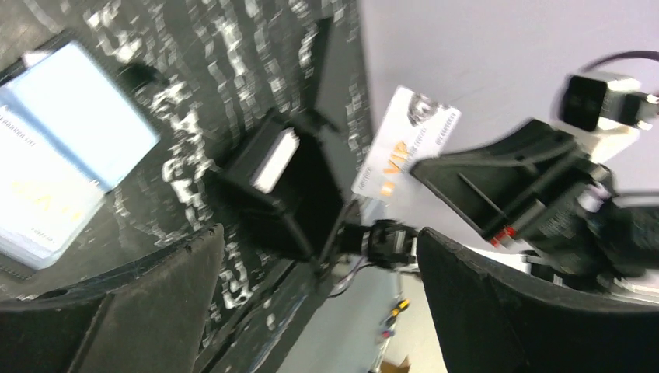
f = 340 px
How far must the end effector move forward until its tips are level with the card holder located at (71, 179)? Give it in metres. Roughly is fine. About 0.08 metres.
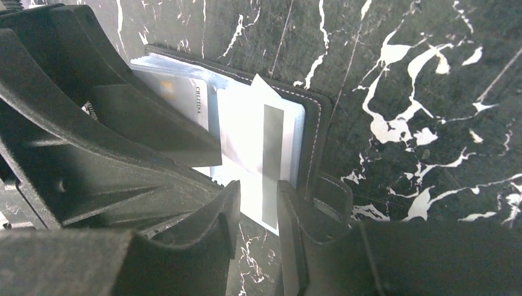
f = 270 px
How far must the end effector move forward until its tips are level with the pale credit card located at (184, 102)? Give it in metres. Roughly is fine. About 0.05 metres.
